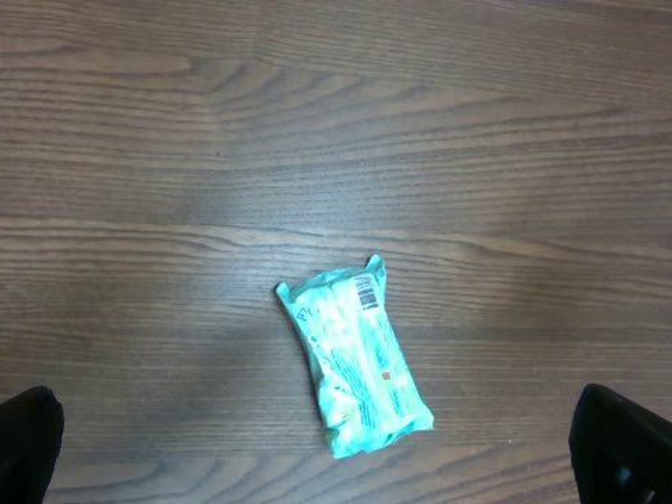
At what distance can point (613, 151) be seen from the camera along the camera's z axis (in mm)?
413

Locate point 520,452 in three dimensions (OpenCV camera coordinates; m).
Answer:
(0.145, 0.159, 0.370)

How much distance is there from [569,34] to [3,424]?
478 mm

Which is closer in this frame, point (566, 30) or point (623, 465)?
point (623, 465)

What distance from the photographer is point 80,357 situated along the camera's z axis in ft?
0.95

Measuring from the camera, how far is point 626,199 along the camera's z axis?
413 mm

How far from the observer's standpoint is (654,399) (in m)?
0.41

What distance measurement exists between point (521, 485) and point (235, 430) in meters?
0.23

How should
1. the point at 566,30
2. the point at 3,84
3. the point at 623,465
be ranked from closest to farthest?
the point at 623,465, the point at 3,84, the point at 566,30

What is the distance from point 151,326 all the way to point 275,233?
0.11m

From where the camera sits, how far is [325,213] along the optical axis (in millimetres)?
341

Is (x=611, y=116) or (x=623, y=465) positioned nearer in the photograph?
(x=623, y=465)

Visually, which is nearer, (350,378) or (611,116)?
(350,378)

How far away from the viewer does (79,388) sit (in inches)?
11.36

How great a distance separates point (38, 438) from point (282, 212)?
0.26 metres

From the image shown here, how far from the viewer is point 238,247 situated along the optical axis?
32.2cm

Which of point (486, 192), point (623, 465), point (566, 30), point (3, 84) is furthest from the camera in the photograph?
point (566, 30)

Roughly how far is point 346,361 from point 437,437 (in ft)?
0.35

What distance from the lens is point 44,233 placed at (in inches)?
11.37

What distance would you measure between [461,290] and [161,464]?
0.831ft

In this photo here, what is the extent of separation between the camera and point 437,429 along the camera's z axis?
0.35 metres

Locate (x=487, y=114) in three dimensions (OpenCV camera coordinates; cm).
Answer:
(12.4, -11.3, 38.3)

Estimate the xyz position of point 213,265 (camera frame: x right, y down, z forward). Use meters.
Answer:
(-0.087, 0.009, 0.317)
